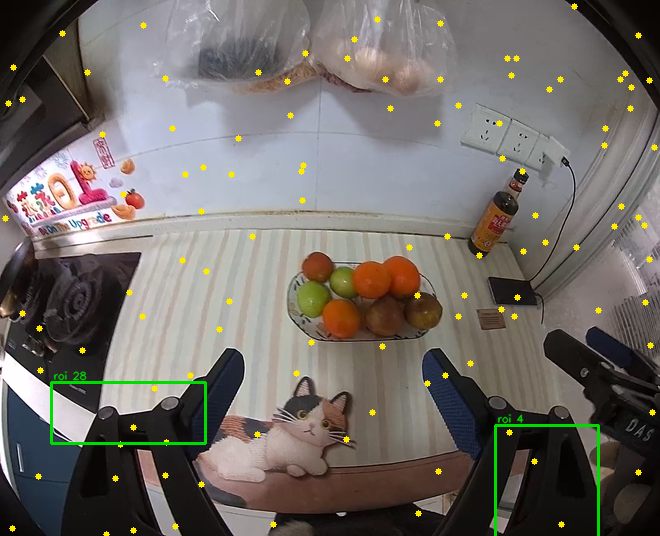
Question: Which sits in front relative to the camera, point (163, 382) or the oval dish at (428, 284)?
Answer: point (163, 382)

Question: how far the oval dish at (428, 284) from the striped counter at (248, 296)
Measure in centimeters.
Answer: 35.3 cm

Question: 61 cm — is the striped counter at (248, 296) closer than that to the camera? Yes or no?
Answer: yes

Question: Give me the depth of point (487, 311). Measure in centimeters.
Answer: 47.9 cm

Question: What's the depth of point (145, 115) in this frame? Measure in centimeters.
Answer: 29.2 cm

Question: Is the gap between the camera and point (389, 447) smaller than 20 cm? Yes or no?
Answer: no

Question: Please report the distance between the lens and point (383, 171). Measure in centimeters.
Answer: 45.6 cm

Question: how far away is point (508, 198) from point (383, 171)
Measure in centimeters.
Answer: 28.6 cm

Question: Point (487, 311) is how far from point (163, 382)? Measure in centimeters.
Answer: 66.6 cm

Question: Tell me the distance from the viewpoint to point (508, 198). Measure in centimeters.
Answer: 43.0 cm

